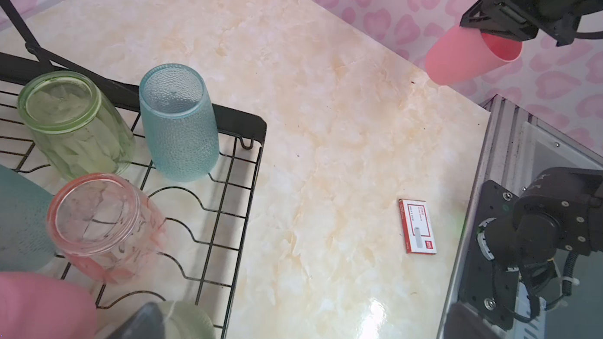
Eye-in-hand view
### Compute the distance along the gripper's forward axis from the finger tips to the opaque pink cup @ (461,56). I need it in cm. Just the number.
32.8

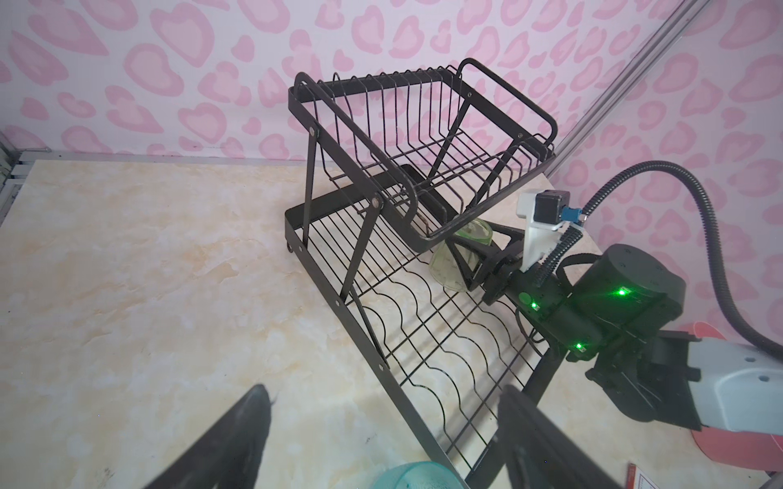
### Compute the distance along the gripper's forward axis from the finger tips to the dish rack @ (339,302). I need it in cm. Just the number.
24.2

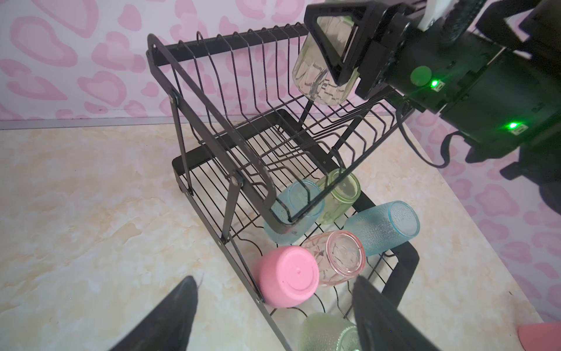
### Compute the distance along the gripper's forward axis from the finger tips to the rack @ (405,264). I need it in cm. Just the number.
21.0

